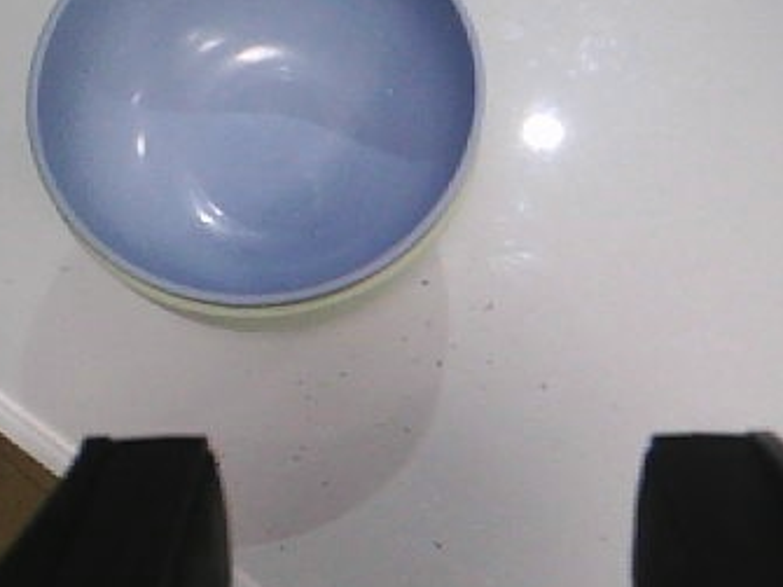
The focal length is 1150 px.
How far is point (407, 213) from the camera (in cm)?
35.4
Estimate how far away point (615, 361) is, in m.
0.377
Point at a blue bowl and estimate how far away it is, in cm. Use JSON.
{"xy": [253, 92], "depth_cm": 39.6}
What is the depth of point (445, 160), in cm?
35.2
